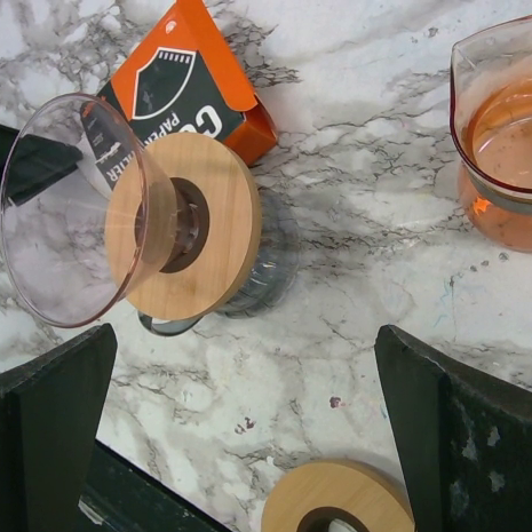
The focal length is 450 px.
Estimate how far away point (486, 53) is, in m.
0.19
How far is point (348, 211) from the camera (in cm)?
34.0
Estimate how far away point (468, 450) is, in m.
0.08
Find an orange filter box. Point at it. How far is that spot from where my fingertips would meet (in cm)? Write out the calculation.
Where the fingertips would meet: pixel (243, 336), depth: about 14.9 cm
Orange filter box: pixel (182, 82), depth: about 35.5 cm
Ahead = object depth - fingertip depth = 35.5 - 14.9 = 20.6 cm
Right of the fingertips: about -5.7 cm
Down from the fingertips: about -17.4 cm
Total distance = sqrt(ahead^2 + right^2 + down^2) = sqrt(20.6^2 + (-5.7)^2 + (-17.4)^2) = 27.6 cm
